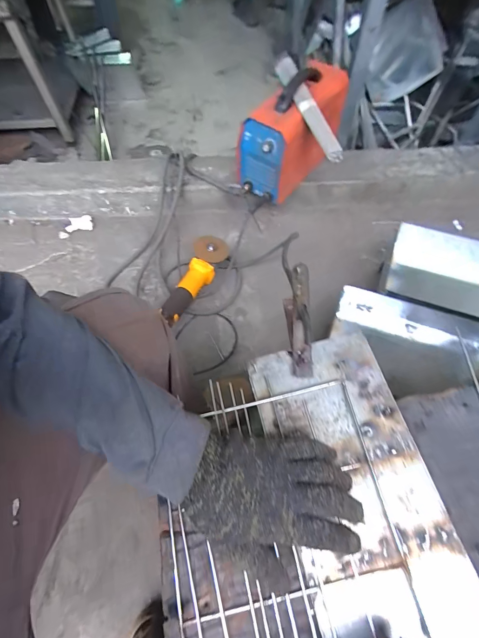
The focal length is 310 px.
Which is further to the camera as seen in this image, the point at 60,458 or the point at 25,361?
the point at 60,458

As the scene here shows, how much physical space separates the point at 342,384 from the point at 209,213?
809 mm

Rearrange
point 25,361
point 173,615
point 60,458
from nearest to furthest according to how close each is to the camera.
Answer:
1. point 25,361
2. point 173,615
3. point 60,458

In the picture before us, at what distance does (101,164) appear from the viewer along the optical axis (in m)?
1.054

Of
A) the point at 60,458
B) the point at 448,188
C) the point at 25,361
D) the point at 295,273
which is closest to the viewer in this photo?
the point at 25,361

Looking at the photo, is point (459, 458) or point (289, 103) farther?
point (289, 103)

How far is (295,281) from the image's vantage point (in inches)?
17.36

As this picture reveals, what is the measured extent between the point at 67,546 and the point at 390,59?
2.270m

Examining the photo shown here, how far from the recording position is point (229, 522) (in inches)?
9.92

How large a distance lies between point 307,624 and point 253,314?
68.6 centimetres

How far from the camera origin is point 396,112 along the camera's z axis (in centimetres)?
150.8

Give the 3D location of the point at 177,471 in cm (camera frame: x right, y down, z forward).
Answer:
(-5.1, 12.9, 25.2)

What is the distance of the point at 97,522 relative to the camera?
0.646m

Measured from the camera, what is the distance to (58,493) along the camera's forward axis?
32.3 centimetres

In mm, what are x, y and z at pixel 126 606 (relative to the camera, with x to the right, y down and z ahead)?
(-228, 585, 593)

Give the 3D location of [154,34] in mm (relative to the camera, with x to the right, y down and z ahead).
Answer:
(-548, -1829, 2142)

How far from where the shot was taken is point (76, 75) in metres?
1.709

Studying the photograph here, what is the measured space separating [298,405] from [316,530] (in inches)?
5.36

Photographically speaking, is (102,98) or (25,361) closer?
(25,361)

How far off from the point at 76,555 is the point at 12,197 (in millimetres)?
1007

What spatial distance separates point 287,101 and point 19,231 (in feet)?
3.025

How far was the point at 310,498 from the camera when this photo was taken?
263 mm

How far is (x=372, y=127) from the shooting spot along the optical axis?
1.582 meters
